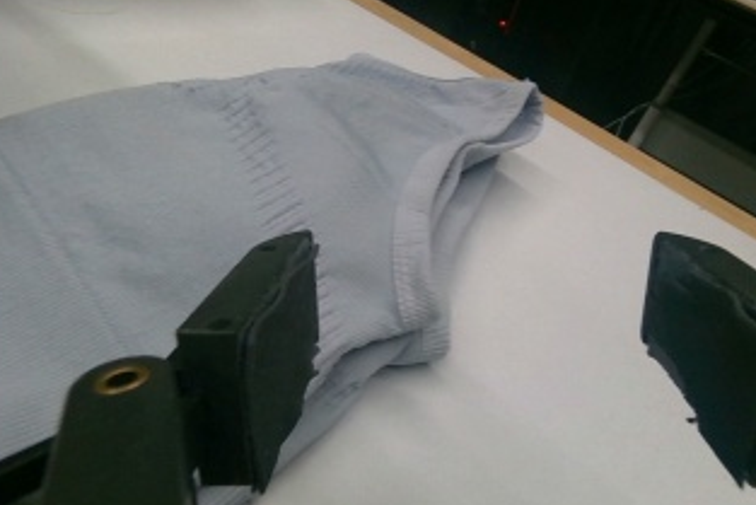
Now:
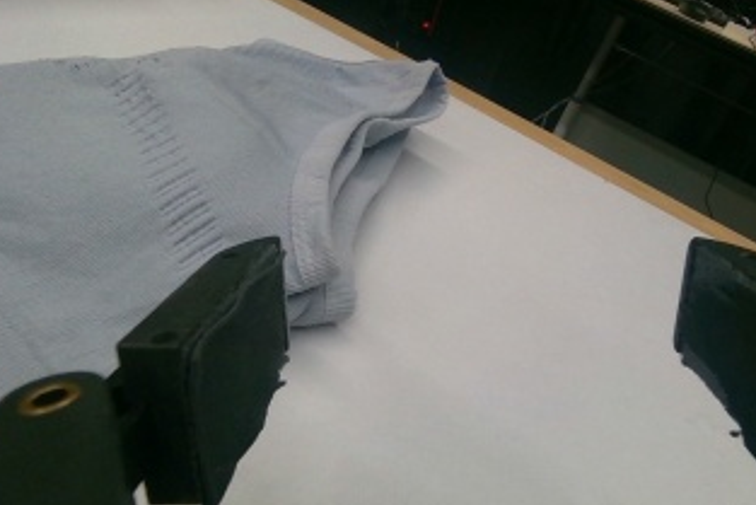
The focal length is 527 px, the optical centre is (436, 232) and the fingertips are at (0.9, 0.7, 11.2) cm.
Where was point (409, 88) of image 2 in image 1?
[505, 109]
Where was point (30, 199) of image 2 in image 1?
[150, 229]
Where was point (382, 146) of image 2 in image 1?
[475, 169]
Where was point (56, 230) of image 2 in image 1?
[173, 262]
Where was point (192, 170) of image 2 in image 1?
[298, 202]
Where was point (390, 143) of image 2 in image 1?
[483, 166]
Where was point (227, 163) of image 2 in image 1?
[331, 196]
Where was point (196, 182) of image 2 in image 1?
[303, 215]
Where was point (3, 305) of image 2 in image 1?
[125, 337]
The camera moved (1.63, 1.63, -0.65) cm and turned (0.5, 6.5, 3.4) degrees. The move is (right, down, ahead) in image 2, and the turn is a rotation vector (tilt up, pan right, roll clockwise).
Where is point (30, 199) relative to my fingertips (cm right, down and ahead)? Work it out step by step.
In image 1: (150, 229)
Lens distortion: small
Corrected for the turn = (150, 229) rotated by (-0.5, -6.5, -3.4) degrees = (68, 254)
Disparity in y = 254 - 199 = 55 px
Pixels from centre = 254 - 232 = 22 px
Depth = (focal length × move down - pixels from centre × move ahead) / disparity = (527 × 1.63 - 22 × (-0.65)) / 55 = (859.01 - (-14.3)) / 55 = 873.31 / 55 = 15.9 cm
Right of the camera ≈ -12.4 cm
Down from the camera ≈ -1.0 cm
Offset = (right, down, depth) - fingertips = (-12.4, -1.0, 15.9) - (0.9, 0.7, 11.2) = (-13.3, -1.7, 4.7) cm
Would closing now pinch that exact spot? no
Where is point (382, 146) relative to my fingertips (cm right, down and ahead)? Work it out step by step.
In image 1: (475, 169)
Lens distortion: small
Corrected for the turn = (475, 169) rotated by (-0.5, -6.5, -3.4) degrees = (411, 173)
Disparity in x = 411 - 382 = 29 px
Pixels from centre = 411 - 436 = -25 px
Depth = (focal length × move right - pixels from centre × move ahead) / disparity = (527 × 1.63 - (-25) × (-0.65)) / 29 = (859.01 - 16.25) / 29 = 842.76 / 29 = 29.1 cm
Right of the camera = (x - centre x) × depth / focal length = (382 - 436) × 29.1 / 527 = -3.0 cm
Down from the camera = (y - centre y) × depth / focal length = (146 - 232) × 29.1 / 527 = -4.7 cm
Offset = (right, down, depth) - fingertips = (-3.0, -4.7, 29.1) - (0.9, 0.7, 11.2) = (-3.9, -5.4, 17.9) cm
Would closing now pinch that exact spot? no
